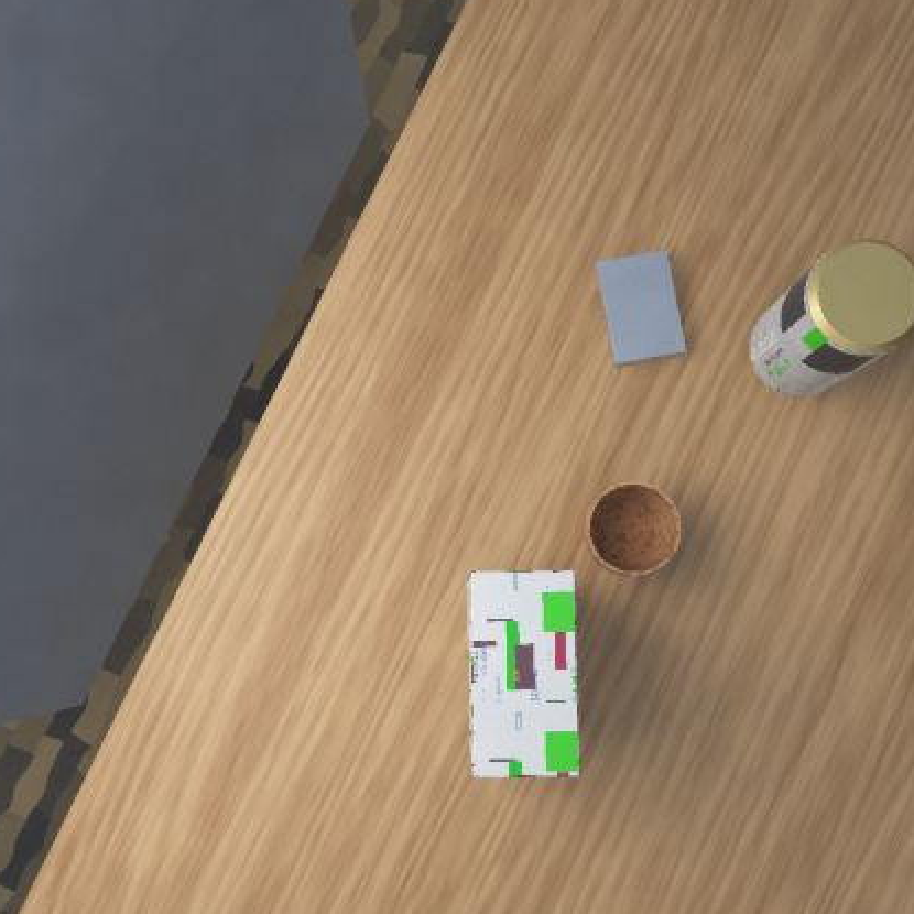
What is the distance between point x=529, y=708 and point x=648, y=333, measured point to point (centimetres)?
28
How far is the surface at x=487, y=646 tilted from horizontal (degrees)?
0
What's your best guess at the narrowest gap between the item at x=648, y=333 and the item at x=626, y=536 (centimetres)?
9
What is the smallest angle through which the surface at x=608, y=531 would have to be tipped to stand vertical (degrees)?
90
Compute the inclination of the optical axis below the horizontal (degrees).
81
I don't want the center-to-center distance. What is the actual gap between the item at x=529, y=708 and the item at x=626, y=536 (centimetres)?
3
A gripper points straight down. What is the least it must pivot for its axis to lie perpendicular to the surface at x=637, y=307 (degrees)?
0
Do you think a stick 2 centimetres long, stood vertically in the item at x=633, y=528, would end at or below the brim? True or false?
True.
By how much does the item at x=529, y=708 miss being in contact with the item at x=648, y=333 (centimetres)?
15
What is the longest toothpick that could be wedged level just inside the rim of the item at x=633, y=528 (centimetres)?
5
